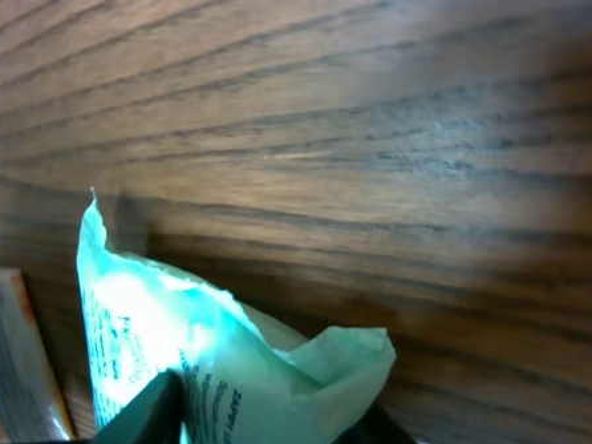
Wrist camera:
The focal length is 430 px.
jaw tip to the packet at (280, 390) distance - 26 millimetres.
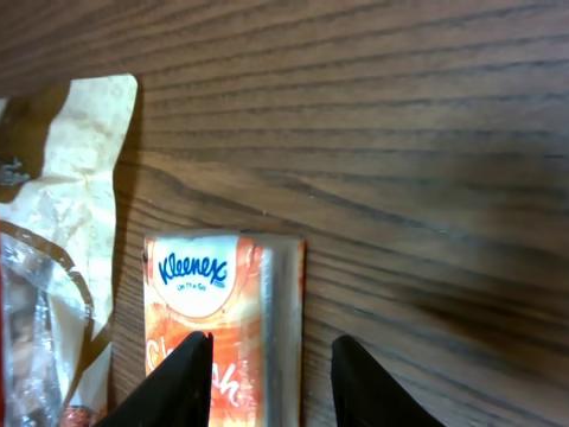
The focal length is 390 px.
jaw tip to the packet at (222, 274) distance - 29 millimetres.
